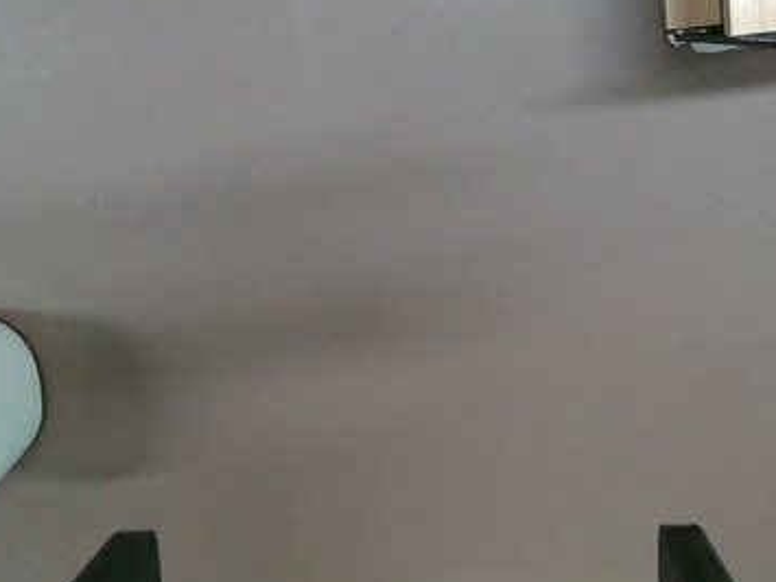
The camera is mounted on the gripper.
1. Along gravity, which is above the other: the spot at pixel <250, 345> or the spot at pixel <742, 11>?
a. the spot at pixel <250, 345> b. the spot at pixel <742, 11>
b
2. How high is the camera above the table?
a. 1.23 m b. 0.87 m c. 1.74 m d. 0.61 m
d
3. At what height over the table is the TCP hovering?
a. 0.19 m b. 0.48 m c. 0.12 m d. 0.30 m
b
